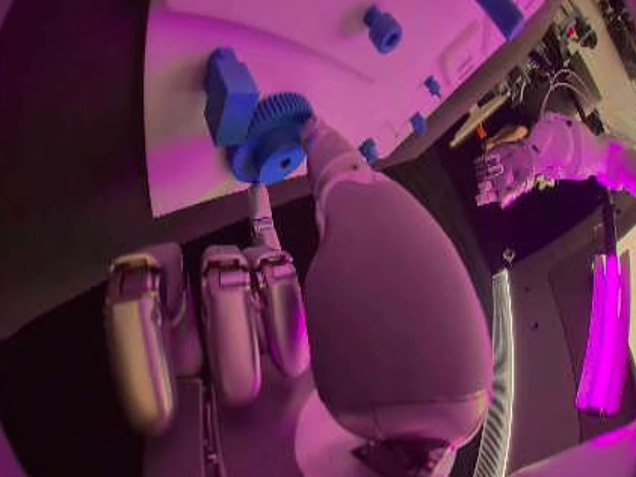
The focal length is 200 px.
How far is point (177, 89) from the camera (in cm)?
6.2
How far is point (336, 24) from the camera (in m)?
0.066
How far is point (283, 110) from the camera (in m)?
0.098
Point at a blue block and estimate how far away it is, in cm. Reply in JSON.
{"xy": [233, 97], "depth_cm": 5.6}
